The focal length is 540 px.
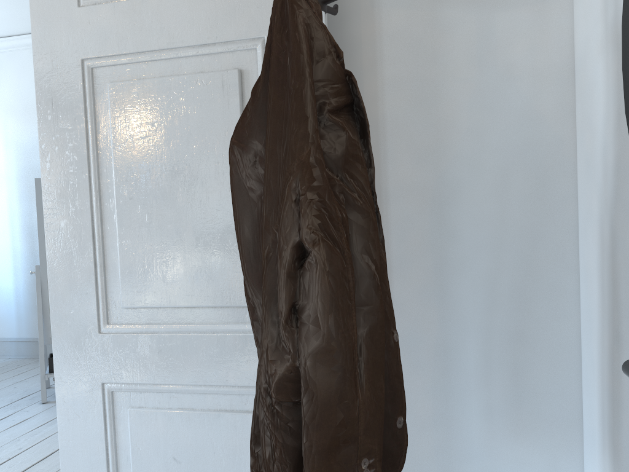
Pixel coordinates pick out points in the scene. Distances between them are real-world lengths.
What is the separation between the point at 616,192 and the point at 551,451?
0.57 metres

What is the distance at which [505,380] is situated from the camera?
1119 mm

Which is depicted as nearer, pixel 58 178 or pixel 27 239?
pixel 58 178

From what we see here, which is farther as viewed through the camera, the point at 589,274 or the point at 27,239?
the point at 27,239

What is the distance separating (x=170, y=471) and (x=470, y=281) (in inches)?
30.3

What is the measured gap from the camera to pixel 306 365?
672 millimetres

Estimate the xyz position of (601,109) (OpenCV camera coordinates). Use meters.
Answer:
(0.48, -0.23, 0.91)

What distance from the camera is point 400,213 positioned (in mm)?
1146

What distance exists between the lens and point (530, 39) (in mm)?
1073

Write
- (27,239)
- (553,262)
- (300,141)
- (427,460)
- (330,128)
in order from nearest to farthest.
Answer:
(300,141) → (330,128) → (553,262) → (427,460) → (27,239)

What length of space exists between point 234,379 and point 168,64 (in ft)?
2.24

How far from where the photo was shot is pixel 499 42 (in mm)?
1086

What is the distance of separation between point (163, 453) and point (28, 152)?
14.5 feet

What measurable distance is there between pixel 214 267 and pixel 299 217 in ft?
1.73

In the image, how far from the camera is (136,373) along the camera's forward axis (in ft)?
3.95

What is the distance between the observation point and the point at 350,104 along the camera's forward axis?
0.77 meters

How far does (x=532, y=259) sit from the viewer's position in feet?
3.59

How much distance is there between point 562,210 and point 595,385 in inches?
13.2

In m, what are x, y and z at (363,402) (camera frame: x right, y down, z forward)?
(0.06, 0.20, 0.69)

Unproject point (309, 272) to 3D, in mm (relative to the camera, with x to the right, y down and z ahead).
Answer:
(-6, 32, 662)

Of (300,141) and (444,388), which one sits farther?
(444,388)

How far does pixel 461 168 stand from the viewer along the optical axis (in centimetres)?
111

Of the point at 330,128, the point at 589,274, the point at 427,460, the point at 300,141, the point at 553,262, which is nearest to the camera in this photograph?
the point at 300,141
